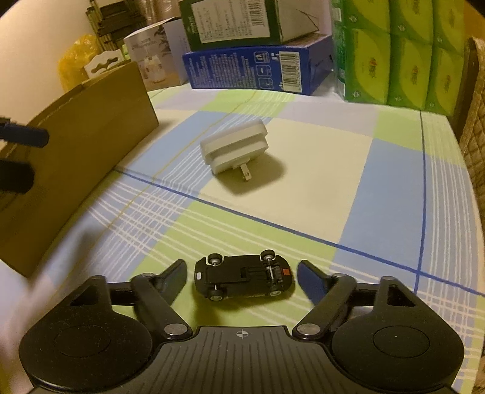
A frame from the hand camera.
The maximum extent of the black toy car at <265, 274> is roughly 67mm.
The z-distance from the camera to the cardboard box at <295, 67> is 315mm.
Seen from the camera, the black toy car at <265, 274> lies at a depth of 150mm.
